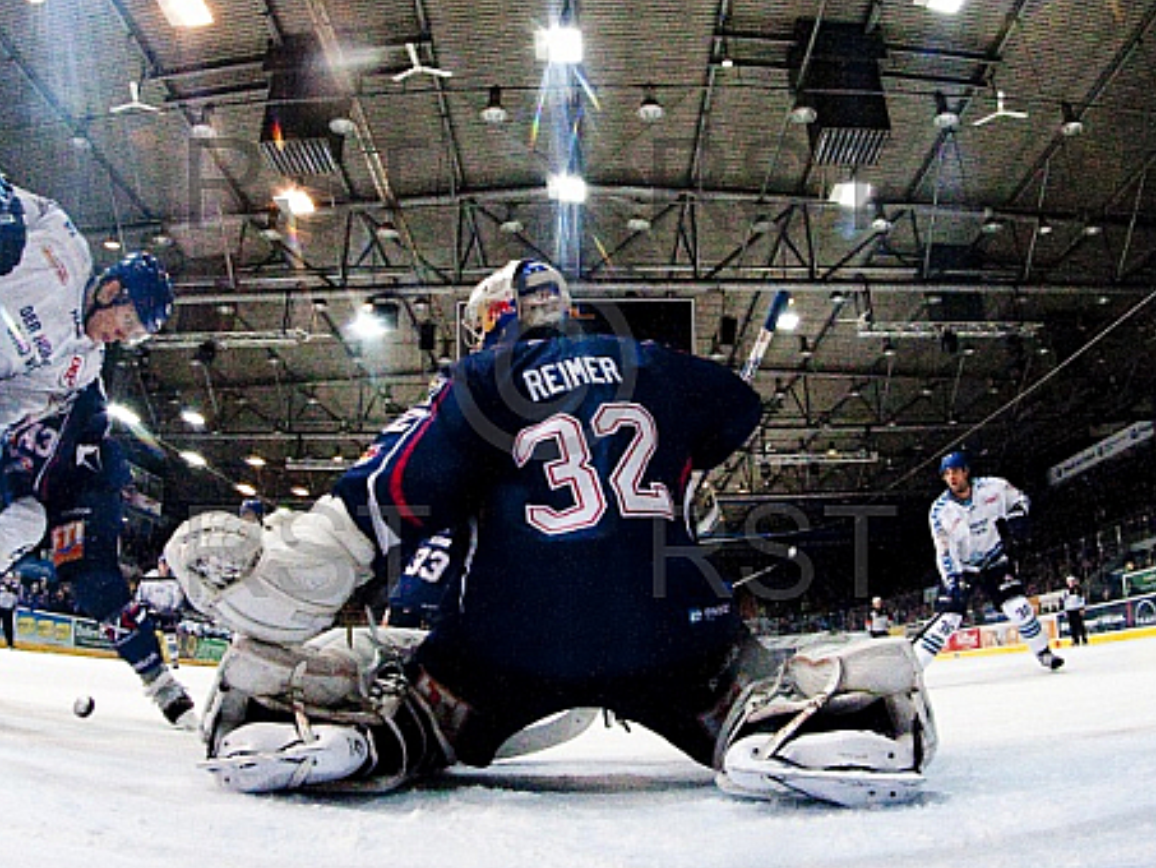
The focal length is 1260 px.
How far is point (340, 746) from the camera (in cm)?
192.3
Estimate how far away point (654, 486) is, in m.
2.122
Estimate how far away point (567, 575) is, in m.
2.049
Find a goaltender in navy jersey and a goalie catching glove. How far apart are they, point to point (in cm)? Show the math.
Goaltender in navy jersey: pixel (565, 504), depth ≈ 207.5 cm
Goalie catching glove: pixel (271, 570), depth ≈ 199.6 cm
Difference across the image ≈ 47.7 cm
Depth difference = 207.5 − 199.6 = 7.9 cm
Distance = √(difference across the image² + depth difference²) = √(47.7² + 7.9²) = 48.3 cm
